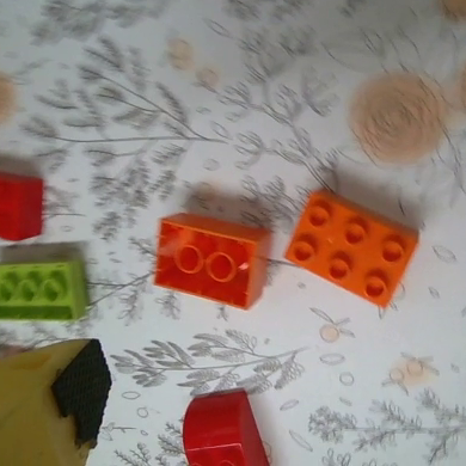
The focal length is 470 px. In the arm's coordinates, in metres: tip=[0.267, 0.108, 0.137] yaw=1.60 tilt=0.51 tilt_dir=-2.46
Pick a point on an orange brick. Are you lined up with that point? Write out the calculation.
Orange brick: pixel (348, 245)
Spot straight below the gripper: (366, 258)
Error right in the picture ≈ -0.007 m
Error up in the picture ≈ 0.006 m
Picture right, in the arm's axes = (cos(yaw), sin(yaw)) = (cos(1.60), sin(1.60)) = (-0.029, 1.000)
Picture up, in the arm's axes = (-sin(yaw), cos(yaw)) = (-1.000, -0.029)
Move = error right × picture right + error up × picture up = -0.007 × (-0.029, 1.000) + 0.006 × (-1.000, -0.029) = (-0.006, -0.007) m
Target = tip + move = (0.267, 0.108) + (-0.006, -0.007) = (0.261, 0.101) m
Length of the move = √((-0.006)² + (-0.007)²) = 0.009 m
Lined up (within 0.02 m)? 0.009 < 0.02, so yes
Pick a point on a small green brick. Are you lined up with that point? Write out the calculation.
Small green brick: pixel (48, 290)
Spot straight below the gripper: (366, 258)
Error right in the picture ≈ -0.173 m
Error up in the picture ≈ -0.027 m
Picture right, in the arm's axes = (cos(yaw), sin(yaw)) = (cos(1.60), sin(1.60)) = (-0.029, 1.000)
Picture up, in the arm's axes = (-sin(yaw), cos(yaw)) = (-1.000, -0.029)
Move = error right × picture right + error up × picture up = -0.173 × (-0.029, 1.000) + (-0.027) × (-1.000, -0.029) = (0.032, -0.172) m
Target = tip + move = (0.267, 0.108) + (0.032, -0.172) = (0.299, -0.064) m
Length of the move = √(0.032² + (-0.172)²) = 0.175 m
Lined up (within 0.02 m)? 0.175 ≥ 0.02, so no
